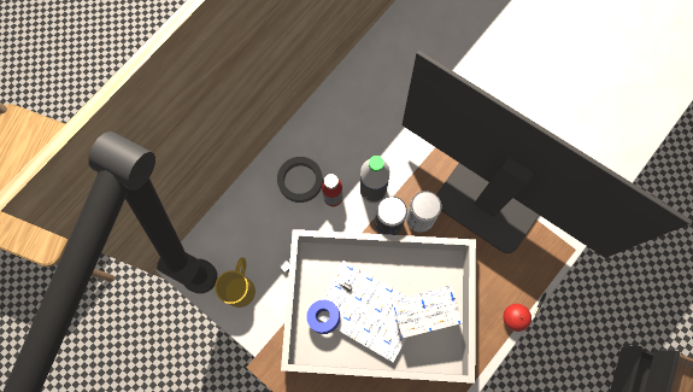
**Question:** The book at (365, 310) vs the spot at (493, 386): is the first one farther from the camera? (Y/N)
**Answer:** N

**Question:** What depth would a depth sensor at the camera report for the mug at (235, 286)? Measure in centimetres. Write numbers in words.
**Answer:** one hundred thirty-two centimetres

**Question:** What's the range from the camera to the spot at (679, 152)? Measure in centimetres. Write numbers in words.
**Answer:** two hundred thirty-one centimetres

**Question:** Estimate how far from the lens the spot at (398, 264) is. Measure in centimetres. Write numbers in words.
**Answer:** one hundred thirty-three centimetres

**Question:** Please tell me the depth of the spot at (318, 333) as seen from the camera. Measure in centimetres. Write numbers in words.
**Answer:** one hundred twenty-five centimetres

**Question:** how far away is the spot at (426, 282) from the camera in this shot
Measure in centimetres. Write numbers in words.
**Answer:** one hundred thirty-one centimetres

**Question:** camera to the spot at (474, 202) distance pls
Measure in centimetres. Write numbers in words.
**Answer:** one hundred thirty-six centimetres

